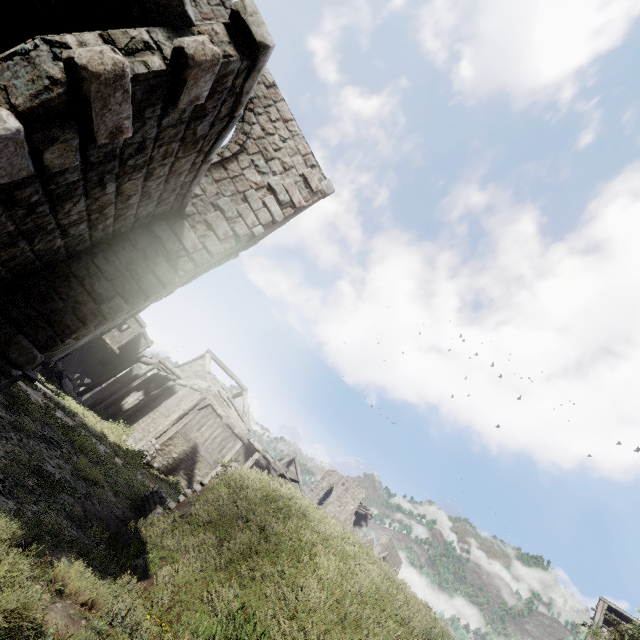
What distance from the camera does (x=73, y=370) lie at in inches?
1070

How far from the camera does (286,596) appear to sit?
4.79 metres

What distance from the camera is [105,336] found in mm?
26359

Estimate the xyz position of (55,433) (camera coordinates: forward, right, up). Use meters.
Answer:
(10.82, -8.94, -3.84)

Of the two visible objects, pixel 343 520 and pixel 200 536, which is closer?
pixel 200 536

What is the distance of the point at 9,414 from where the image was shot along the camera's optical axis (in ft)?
29.8

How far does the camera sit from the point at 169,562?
5875 millimetres

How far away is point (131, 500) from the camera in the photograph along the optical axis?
10898 mm

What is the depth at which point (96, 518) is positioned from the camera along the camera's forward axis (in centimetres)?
745

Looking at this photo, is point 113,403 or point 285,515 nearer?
point 285,515

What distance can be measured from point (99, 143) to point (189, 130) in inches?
56.8

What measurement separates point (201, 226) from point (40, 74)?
17.6 ft

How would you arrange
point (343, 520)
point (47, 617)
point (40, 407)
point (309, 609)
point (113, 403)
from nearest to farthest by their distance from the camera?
1. point (47, 617)
2. point (309, 609)
3. point (40, 407)
4. point (113, 403)
5. point (343, 520)

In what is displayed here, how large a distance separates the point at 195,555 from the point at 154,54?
7648 mm

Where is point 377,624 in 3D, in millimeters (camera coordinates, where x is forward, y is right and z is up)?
(4980, 895, -4739)

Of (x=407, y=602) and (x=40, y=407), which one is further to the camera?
(x=40, y=407)

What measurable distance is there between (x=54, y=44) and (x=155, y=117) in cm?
103

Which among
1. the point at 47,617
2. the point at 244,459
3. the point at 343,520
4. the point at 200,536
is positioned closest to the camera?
the point at 47,617

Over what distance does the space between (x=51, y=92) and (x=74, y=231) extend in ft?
10.6

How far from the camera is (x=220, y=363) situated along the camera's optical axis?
87.8ft

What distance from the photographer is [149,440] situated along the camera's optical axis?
18562 millimetres

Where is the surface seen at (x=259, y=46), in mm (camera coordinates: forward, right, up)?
(3262, -617, 2788)

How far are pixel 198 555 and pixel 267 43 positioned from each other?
791 centimetres
